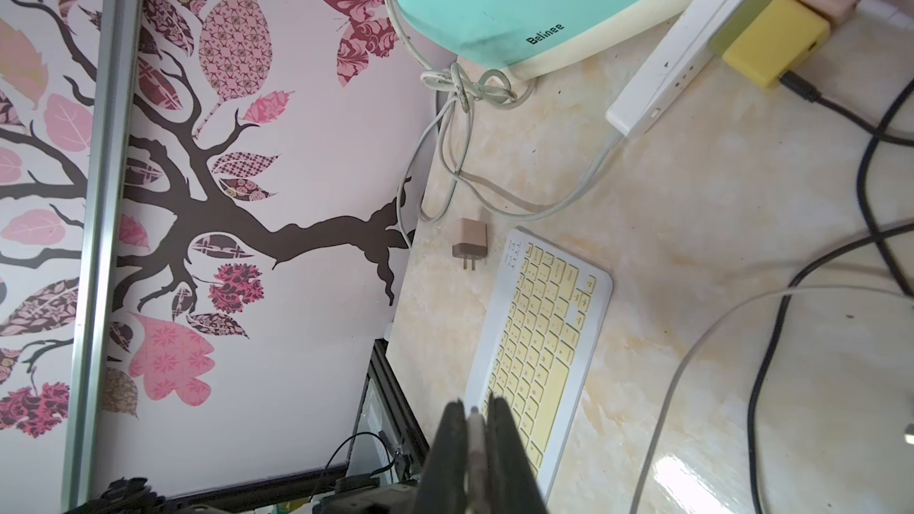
For someone behind the camera facing the same way, is the power strip on their left-hand side?
A) yes
B) no
B) no
Bucketing x into two bins where bin 0 is the left half, which does the yellow charger fall in, column 1 or column 0?
A) column 0
B) column 1
B) column 1
Would turning the camera left swing it away from or toward the power strip?
A) toward
B) away from
B) away from
